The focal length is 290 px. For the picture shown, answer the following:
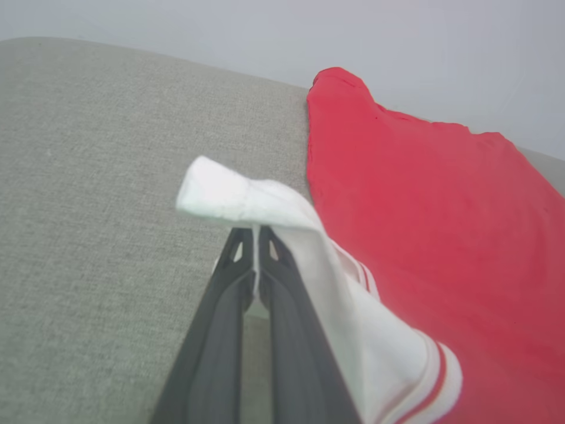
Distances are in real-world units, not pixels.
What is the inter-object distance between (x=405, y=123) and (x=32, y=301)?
418 millimetres

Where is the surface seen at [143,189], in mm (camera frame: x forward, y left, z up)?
(196, 97, 16)

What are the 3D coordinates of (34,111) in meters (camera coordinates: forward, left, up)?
(0.224, 0.210, 0.085)

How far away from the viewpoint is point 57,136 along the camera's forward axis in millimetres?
209

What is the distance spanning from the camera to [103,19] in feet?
1.574

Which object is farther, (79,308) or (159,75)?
(159,75)

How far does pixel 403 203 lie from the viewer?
263 mm

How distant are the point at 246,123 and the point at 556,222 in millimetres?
343

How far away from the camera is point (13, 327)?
12.8 cm

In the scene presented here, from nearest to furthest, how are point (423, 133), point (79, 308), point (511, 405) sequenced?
point (79, 308)
point (511, 405)
point (423, 133)

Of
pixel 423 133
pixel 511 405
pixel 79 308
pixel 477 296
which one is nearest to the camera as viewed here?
pixel 79 308

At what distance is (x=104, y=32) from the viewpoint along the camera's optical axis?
0.496m

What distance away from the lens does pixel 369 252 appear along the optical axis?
0.214 metres

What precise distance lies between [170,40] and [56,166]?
43.2 cm

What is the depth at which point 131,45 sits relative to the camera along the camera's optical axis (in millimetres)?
510

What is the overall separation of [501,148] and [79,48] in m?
0.573

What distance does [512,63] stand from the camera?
1.813 ft

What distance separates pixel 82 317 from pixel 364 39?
0.583 metres

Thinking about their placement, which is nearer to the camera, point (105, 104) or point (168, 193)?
point (168, 193)

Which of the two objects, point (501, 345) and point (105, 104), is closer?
point (501, 345)

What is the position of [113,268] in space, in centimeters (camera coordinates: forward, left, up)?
(15.7, 9.5, -3.2)

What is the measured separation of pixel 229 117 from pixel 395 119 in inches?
9.12

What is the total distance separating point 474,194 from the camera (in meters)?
0.302
